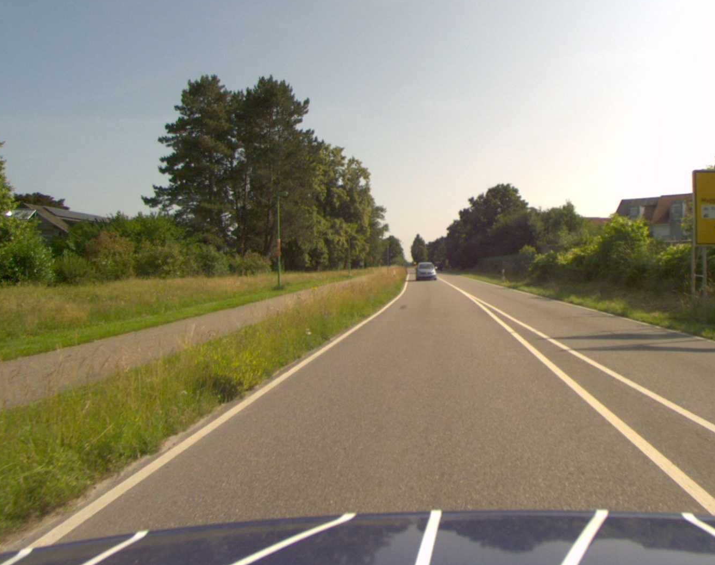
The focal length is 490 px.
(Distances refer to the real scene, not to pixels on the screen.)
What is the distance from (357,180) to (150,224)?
122 feet

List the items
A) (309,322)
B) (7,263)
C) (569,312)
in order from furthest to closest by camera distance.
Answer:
(7,263)
(569,312)
(309,322)

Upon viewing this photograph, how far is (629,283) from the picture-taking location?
17.9 m

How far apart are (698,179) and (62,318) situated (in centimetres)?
1454

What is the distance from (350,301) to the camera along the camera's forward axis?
1382cm

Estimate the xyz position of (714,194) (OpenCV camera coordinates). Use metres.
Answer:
(8.12, -1.98, 9.93)

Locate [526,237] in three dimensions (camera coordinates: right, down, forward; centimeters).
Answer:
(2221, -585, 6087)

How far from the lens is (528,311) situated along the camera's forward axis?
15111mm

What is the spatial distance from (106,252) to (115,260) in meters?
0.67

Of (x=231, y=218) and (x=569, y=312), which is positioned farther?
(x=231, y=218)

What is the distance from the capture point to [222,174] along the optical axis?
47.5 metres

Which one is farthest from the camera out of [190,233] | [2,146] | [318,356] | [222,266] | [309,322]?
[190,233]

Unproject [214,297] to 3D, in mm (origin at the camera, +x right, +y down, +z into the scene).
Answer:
(-5247, 535, 19903)

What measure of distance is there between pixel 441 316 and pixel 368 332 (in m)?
3.46

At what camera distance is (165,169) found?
4566cm

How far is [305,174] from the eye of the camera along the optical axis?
158 ft

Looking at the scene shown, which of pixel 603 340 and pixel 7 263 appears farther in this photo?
pixel 7 263

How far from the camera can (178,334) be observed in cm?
1207

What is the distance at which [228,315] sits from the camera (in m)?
16.1

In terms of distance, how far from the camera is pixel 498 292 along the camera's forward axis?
2506 cm

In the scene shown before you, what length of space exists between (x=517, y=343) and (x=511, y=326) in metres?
2.11

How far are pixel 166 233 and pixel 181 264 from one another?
10.0m
